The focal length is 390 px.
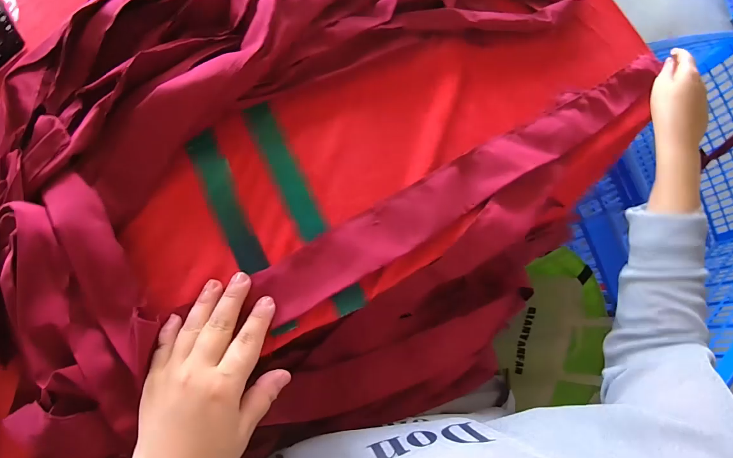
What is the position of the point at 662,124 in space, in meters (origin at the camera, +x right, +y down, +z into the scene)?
(0.273, -0.090, 0.277)

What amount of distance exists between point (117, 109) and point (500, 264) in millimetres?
389

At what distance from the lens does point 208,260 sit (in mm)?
272

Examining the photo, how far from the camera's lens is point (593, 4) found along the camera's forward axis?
0.38m

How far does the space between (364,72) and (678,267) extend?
0.34 meters

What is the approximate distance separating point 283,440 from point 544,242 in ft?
1.20

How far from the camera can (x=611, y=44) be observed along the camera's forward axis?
0.38 metres

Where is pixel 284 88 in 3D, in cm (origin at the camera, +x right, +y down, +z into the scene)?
(-6.8, -11.3, 30.2)

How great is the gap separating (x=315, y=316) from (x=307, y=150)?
0.13 m

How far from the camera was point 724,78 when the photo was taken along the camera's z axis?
920mm

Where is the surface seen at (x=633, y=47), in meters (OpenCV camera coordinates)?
(0.348, -0.231, 0.386)

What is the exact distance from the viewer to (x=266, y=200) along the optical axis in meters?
0.29

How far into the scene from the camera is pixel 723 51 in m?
0.86

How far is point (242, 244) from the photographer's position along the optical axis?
10.95 inches

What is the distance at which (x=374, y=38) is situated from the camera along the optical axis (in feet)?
1.06

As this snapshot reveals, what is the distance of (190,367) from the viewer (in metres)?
0.21

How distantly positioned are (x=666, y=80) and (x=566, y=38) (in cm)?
12.6

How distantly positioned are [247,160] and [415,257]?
149 millimetres
